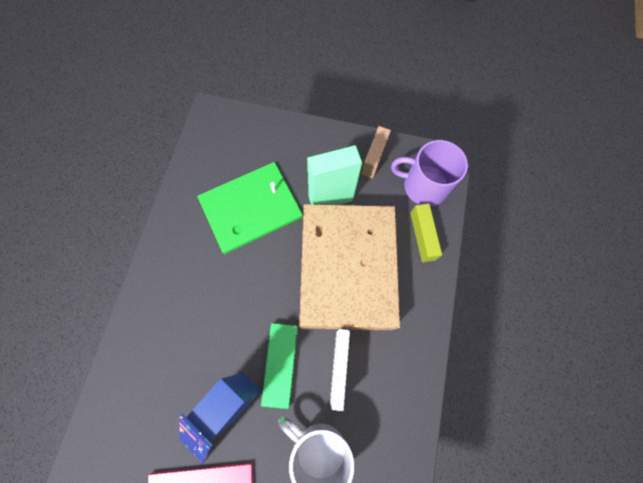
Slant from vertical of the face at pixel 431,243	89 deg
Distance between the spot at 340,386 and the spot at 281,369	113 mm
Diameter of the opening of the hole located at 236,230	19 mm
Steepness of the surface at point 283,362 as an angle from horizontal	0 deg
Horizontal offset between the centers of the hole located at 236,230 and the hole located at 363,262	238 mm
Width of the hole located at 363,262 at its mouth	13 mm
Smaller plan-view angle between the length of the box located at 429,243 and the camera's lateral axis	81 deg
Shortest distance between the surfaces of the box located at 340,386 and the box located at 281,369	67 mm
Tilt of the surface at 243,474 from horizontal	0 deg
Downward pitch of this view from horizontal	73 deg
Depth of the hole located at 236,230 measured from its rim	8 mm
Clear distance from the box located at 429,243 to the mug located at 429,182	12 mm
